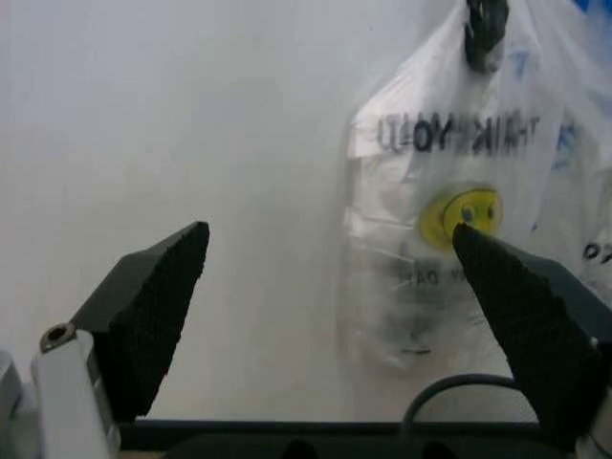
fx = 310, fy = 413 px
Prompt: Quick one: the spot at pixel <154, 442> nearer the lens than the spot at pixel <244, 190>? Return JSON.
Response: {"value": false}

Prompt: 40 inches: is the spot at pixel <156, 164> farther than that from the camera? Return JSON.
Response: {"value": false}

Prompt: How far back from the lens is the spot at pixel <155, 210> in inches? Return JSON.
Response: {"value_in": 18.8}

Prompt: the spot at pixel <33, 340> vs the spot at pixel <511, 147>, which is further away
Return JSON.
Response: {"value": "spot at pixel <33, 340>"}

Prompt: I need the actual distance from the spot at pixel <155, 210> to the spot at pixel <244, 190>, not the on-screen one. Answer in inches. Return JSON.
Response: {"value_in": 5.6}

Prompt: Find out if the spot at pixel <281, 207> is farther than 10 inches from the camera
Return JSON.
Response: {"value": true}

Prompt: How far apart, point to point, are the spot at pixel <154, 442> and the spot at pixel <511, 147> in inches? Return JSON.
Response: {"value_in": 27.3}

